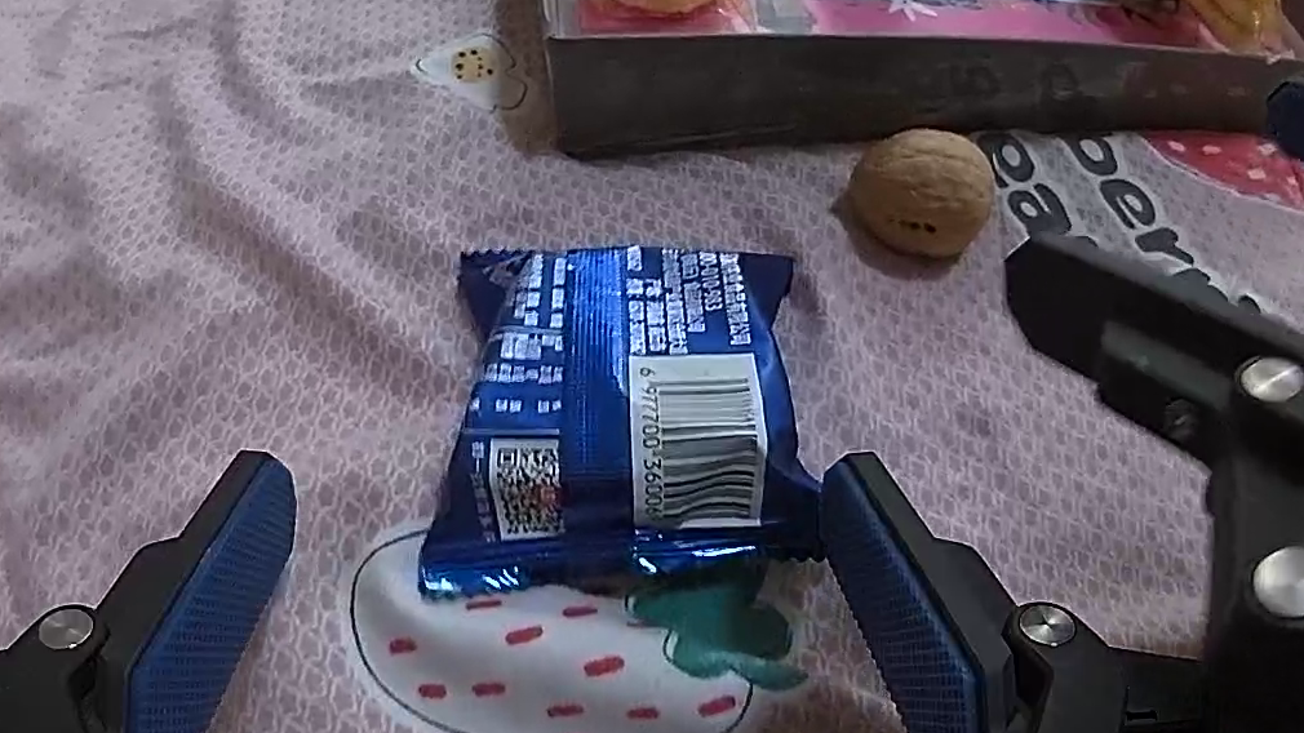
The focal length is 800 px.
<question>If this photo were flipped top-to-bottom, would the walnut at column 917, row 187 appear to the right or left of the blue snack packet at column 630, row 438?</question>
<answer>right</answer>
<question>If image x increased to the left instead, would the x of the blue snack packet at column 630, row 438 minus the x of the walnut at column 917, row 187 be negative or positive?</question>
<answer>positive</answer>
